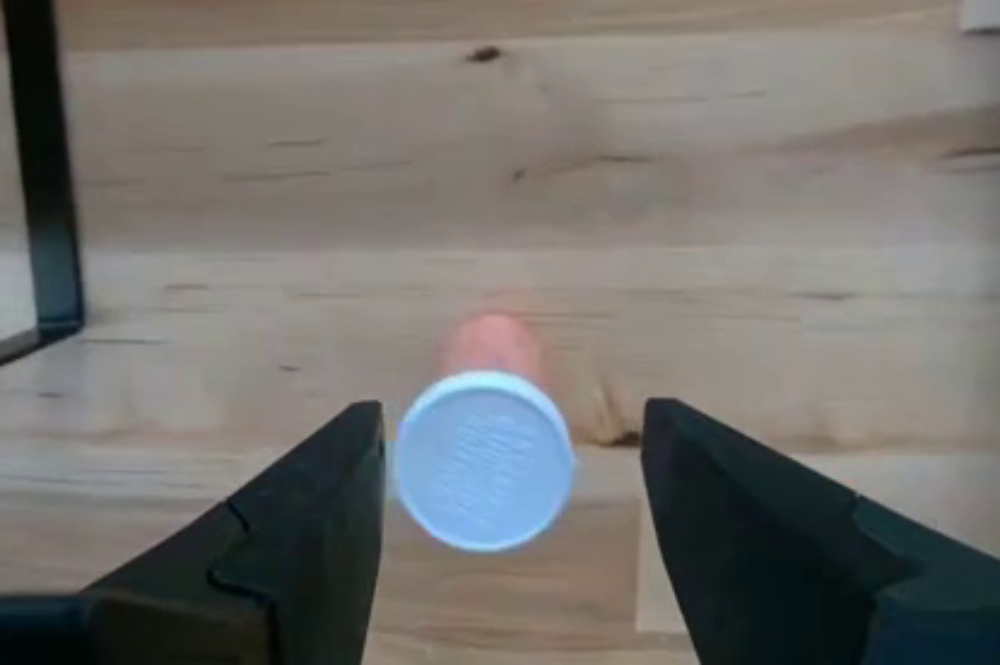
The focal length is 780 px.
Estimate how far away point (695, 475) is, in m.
0.088
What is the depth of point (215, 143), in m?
0.173
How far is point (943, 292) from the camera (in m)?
0.169
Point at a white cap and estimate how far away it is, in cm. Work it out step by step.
Location: (485, 454)
Opposite edges: (481, 372), (481, 550)
Apparent size = 550 − 372 = 178 px
Real size ≈ 2.6 cm
Depth = focal length × real size / apparent size = 780 × 2.6 / 178 = 11.4 cm
